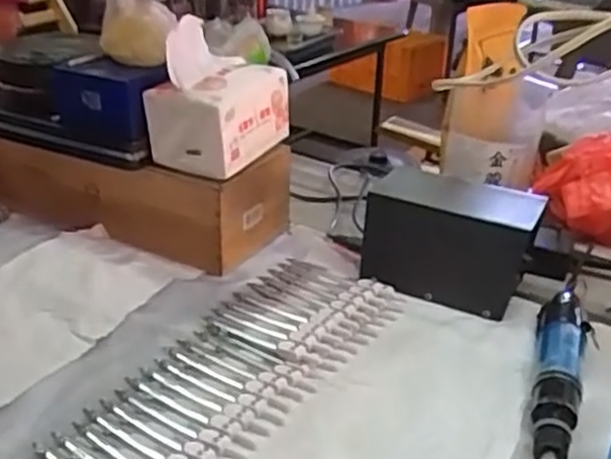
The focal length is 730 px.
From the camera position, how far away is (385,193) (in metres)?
0.738

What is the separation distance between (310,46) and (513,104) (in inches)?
51.00

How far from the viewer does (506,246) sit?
0.671 meters

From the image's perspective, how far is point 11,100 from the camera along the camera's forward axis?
2.641ft

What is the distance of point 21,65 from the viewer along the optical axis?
80.2 cm

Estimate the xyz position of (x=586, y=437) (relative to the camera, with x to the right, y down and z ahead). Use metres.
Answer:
(0.219, 0.162, 0.560)

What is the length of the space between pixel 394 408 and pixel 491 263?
19.0cm

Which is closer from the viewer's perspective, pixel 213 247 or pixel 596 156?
pixel 213 247

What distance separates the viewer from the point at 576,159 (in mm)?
890

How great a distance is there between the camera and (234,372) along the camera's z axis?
2.015 ft

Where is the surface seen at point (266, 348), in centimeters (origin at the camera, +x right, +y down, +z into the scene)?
(-3.4, 10.3, 63.9)

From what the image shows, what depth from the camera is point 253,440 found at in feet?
1.785

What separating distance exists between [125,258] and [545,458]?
46.2 cm

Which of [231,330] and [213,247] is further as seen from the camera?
[213,247]

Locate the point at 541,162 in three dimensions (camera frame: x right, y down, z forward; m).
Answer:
(0.332, -0.094, 1.011)

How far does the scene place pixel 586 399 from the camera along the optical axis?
587 mm

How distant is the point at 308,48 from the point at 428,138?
78.8cm

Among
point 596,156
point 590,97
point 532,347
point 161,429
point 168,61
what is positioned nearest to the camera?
point 161,429

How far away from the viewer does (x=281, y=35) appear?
2.238 m

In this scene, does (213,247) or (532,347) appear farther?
(213,247)

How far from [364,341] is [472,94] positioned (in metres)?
0.459

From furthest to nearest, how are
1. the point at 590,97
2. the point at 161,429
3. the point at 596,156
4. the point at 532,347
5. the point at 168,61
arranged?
the point at 590,97 > the point at 596,156 > the point at 168,61 > the point at 532,347 > the point at 161,429

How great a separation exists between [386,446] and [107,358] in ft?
0.833
